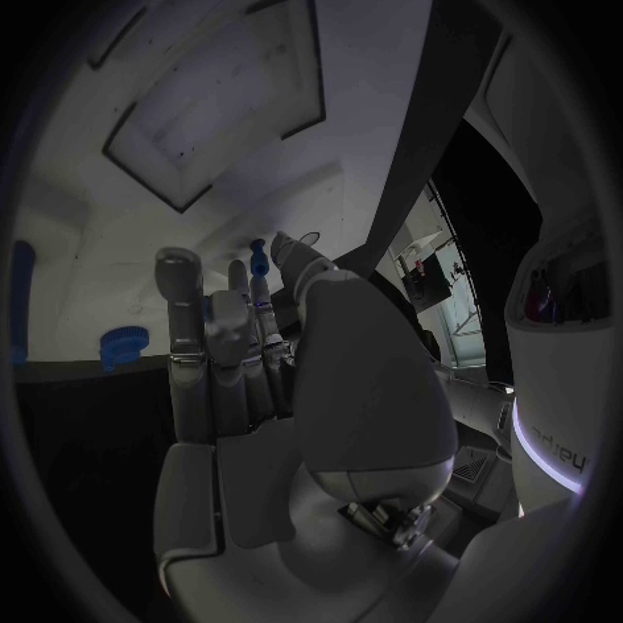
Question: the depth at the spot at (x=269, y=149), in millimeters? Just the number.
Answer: 72

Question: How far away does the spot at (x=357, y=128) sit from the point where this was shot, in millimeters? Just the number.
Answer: 78

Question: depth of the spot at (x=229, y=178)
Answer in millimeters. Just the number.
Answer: 75

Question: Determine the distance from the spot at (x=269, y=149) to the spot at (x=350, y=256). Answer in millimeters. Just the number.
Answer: 228

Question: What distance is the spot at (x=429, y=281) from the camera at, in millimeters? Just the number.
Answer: 1406

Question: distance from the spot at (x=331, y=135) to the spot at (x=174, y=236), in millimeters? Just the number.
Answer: 103

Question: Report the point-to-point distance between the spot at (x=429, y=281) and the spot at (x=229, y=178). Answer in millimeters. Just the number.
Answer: 1749

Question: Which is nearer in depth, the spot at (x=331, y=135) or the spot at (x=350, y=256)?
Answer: spot at (x=331, y=135)

